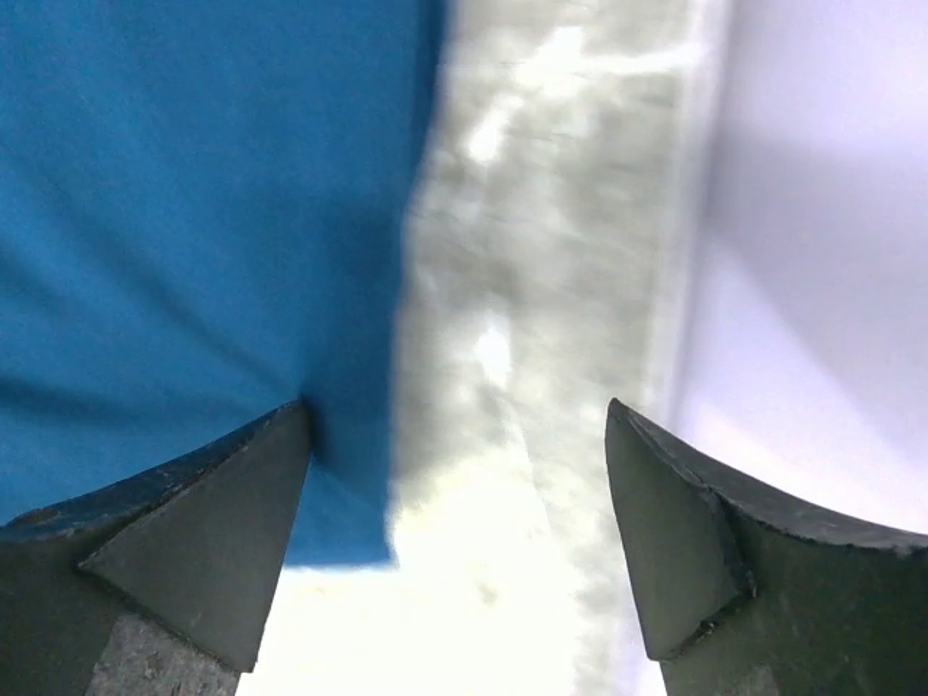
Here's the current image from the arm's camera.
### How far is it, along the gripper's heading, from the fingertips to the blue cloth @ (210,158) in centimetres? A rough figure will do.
About 4 cm.

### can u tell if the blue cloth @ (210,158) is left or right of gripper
Left.

